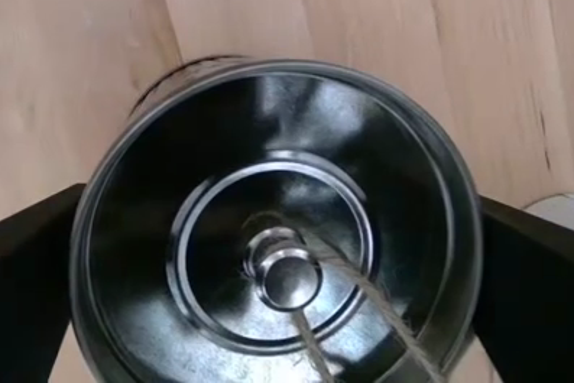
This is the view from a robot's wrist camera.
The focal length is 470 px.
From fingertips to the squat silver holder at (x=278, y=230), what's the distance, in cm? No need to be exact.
Distance is 3 cm.

